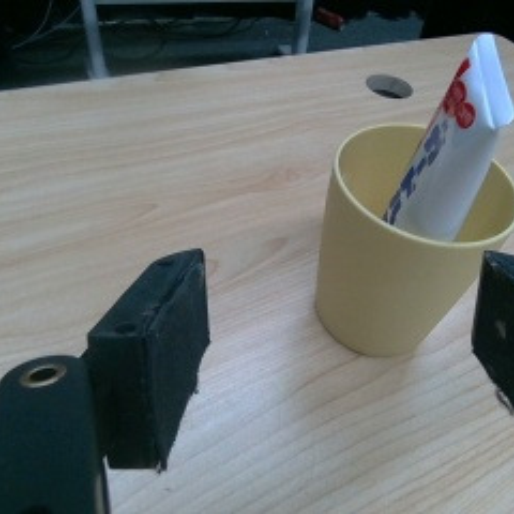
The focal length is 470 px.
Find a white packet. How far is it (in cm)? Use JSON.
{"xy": [435, 198], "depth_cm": 17.4}
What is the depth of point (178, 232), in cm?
30.2
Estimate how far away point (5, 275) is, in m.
0.26
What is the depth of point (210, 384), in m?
0.24
